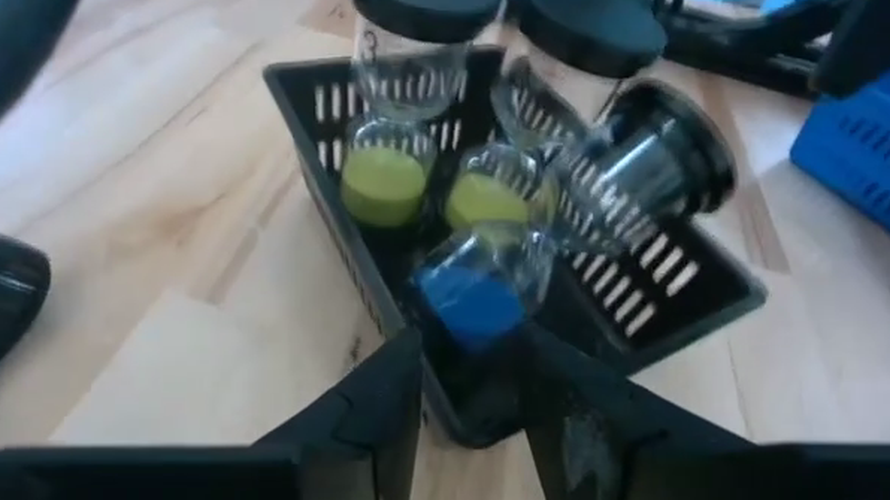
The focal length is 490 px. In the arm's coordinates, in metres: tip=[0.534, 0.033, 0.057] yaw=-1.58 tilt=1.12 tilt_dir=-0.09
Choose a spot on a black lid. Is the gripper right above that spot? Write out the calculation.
Black lid: at (444, 15)
Where the gripper would land: (430, 452)
Error right in the image ≈ -0.013 m (measured in the arm's xy plane; from this camera angle, the point appears right of the landing spot)
Error up in the image ≈ 0.076 m
Image right, in the arm's axes = (cos(yaw), sin(yaw)) = (cos(-1.58), sin(-1.58)) = (-0.009, -1.000)
Image up, in the arm's axes = (-sin(yaw), cos(yaw)) = (1.000, -0.009)
Move = error right × image right + error up × image up = -0.013 × (-0.009, -1.000) + 0.076 × (1.000, -0.009) = (0.076, 0.012) m
Target = tip + move = (0.534, 0.033) + (0.076, 0.012) = (0.610, 0.045) m
Length of the move = √(0.076² + 0.012²) = 0.077 m
Lined up (within 0.02 m)? 0.077 ≥ 0.02, so no
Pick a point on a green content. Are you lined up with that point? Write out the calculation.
Green content: at (384, 175)
Where the gripper would land: (430, 452)
Error right in the image ≈ -0.024 m
Error up in the image ≈ 0.084 m
Image right, in the arm's axes = (cos(yaw), sin(yaw)) = (cos(-1.58), sin(-1.58)) = (-0.009, -1.000)
Image up, in the arm's axes = (-sin(yaw), cos(yaw)) = (1.000, -0.009)
Move = error right × image right + error up × image up = -0.024 × (-0.009, -1.000) + 0.084 × (1.000, -0.009) = (0.084, 0.023) m
Target = tip + move = (0.534, 0.033) + (0.084, 0.023) = (0.618, 0.056) m
Length of the move = √(0.084² + 0.023²) = 0.087 m
Lined up (within 0.02 m)? 0.087 ≥ 0.02, so no
